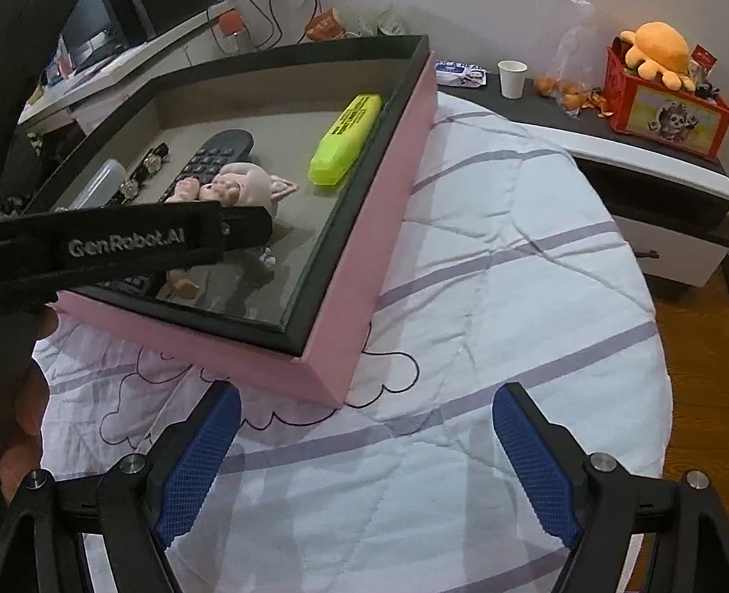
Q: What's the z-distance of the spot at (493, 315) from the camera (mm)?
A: 151
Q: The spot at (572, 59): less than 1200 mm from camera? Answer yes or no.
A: Yes.
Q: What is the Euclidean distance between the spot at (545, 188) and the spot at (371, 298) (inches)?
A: 4.6
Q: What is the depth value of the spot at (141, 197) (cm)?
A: 25.4
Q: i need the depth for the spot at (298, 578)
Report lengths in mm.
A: 104
